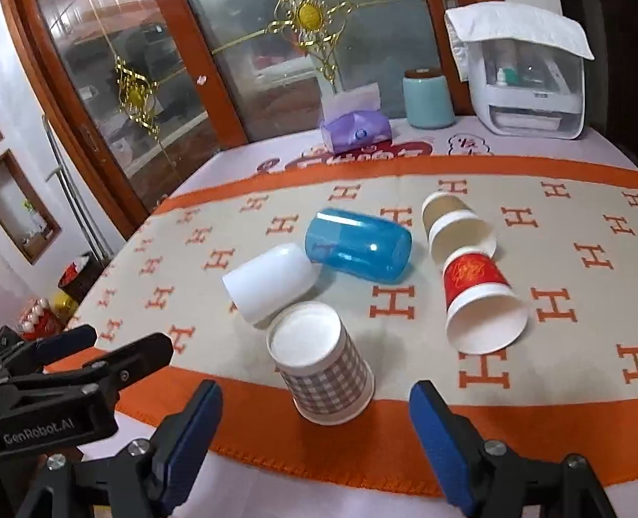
Q: The surface at (141, 292) is it farther from camera than the surface at (309, 136)? Reply YES or NO.
A: NO
Q: Give me the range from the camera to the surface at (183, 374).
A: 309 millimetres
Q: What's the depth to the surface at (423, 387)?
A: 108 millimetres
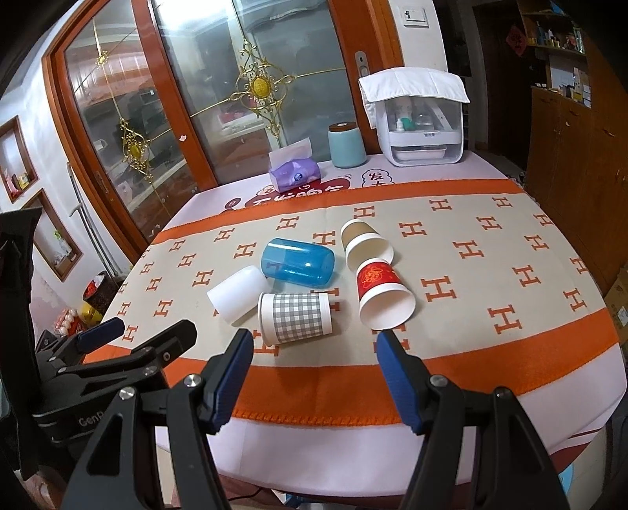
Q: The surface at (265, 101) is it farther from camera than the surface at (455, 410)? Reply YES or NO.
A: YES
Q: Give me the range from the camera to the surface at (315, 142).
A: 786 millimetres
Q: What's the depth to the surface at (362, 403)?
A: 236 millimetres
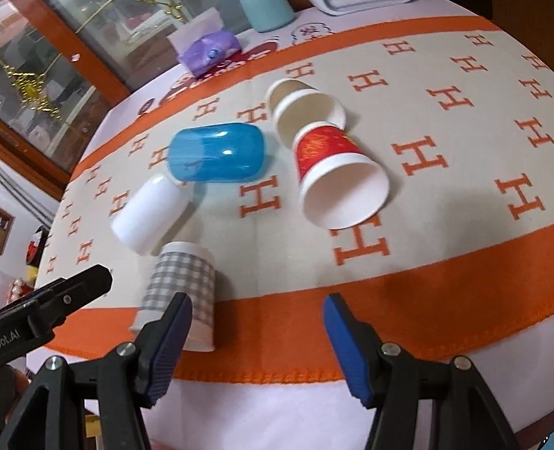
Q: The surface at (160, 337) is it farther from camera than the surface at (71, 233)? Reply YES or NO.
A: NO
Q: Give me the range from the camera to the surface at (217, 431).
A: 172 millimetres
Q: What's the depth to the surface at (227, 317)?
A: 223 millimetres
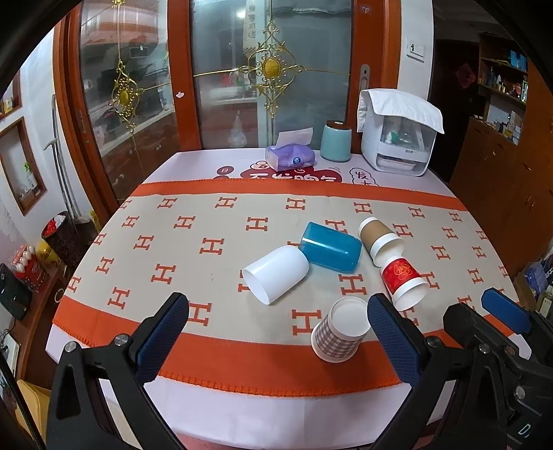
Q: The surface at (290, 117) is it farther from camera than the surface at (428, 156)? Reply YES or NO.
A: YES
Q: Give me the range from the camera to the surface at (128, 253).
A: 389 millimetres
Q: What's the depth to the surface at (262, 276)?
A: 293 millimetres
